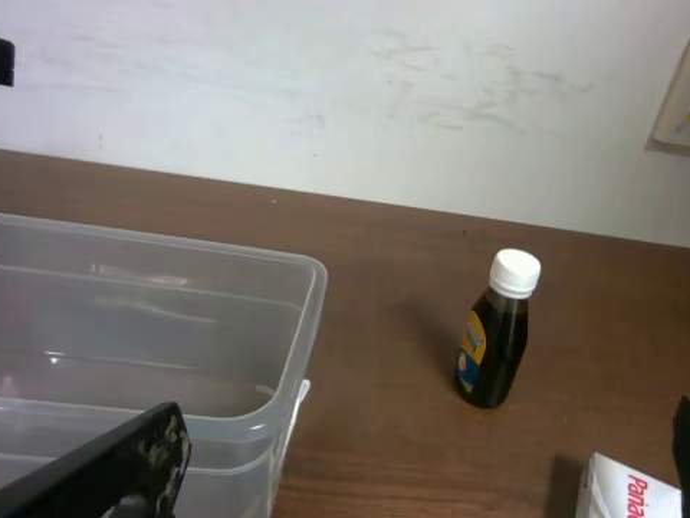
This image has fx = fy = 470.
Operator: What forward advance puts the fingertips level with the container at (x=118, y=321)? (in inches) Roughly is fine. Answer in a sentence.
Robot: The fingertips would draw even with the container at (x=118, y=321) after a forward move of 7 inches.
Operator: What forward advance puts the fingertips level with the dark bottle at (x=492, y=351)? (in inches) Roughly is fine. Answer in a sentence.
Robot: The fingertips would draw even with the dark bottle at (x=492, y=351) after a forward move of 7 inches.
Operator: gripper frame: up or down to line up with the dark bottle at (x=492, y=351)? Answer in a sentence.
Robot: To aim directly at the dark bottle at (x=492, y=351), the end effector must shift, in its own frame, down.
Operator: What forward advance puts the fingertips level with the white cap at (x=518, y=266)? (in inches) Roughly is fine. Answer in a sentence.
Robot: The fingertips would draw even with the white cap at (x=518, y=266) after a forward move of 8 inches.
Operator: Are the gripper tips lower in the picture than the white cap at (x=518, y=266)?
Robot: Yes.
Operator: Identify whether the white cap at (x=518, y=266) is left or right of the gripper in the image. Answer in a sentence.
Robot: The side of the gripper that the white cap at (x=518, y=266) is on is the right.
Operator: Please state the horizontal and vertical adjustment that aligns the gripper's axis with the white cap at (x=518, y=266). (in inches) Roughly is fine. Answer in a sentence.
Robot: To line the gripper up with the white cap at (x=518, y=266) in its own frame, it should move 3 inches right and 2 inches down.
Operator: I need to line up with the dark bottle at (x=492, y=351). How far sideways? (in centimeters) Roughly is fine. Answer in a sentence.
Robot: The left/right gap between the gripper fingers and the dark bottle at (x=492, y=351) measures 5 centimeters right.
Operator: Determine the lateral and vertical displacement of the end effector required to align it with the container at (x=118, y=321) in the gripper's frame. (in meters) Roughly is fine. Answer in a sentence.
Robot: The in-plane displacement from the gripper axis to the container at (x=118, y=321) amounts to 0.19 meters left and 0.09 meters down.
